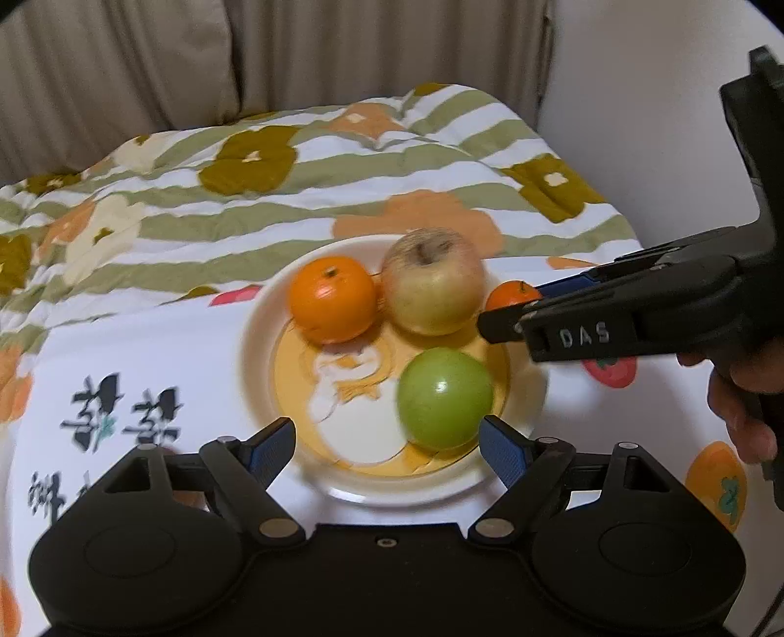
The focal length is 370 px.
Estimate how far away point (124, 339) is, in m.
0.263
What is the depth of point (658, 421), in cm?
22.0
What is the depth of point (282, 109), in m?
0.993
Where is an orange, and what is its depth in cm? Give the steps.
Pixel: (332, 299)
Opposite edges: (291, 317), (374, 282)
Apparent size = sqrt((374 - 291)^2 + (317 - 282)^2) = 90 px
Real size ≈ 5.8 cm
Depth = focal length * real size / apparent size = 370 * 5.8 / 90 = 23.8 cm
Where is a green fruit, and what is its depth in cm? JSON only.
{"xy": [445, 398], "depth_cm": 18.0}
